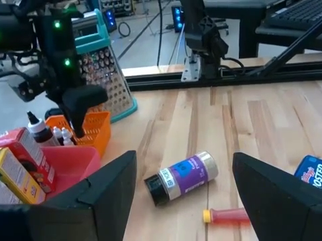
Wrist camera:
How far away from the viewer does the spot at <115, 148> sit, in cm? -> Roughly 46.6 cm.
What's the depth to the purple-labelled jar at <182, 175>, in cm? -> 32.2 cm or so.
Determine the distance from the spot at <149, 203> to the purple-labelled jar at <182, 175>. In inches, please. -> About 2.9 in.
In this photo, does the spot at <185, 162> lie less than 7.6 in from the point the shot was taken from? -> No
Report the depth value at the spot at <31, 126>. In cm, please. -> I'd say 40.6 cm.
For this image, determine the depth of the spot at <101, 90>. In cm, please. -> I'd estimate 35.4 cm.
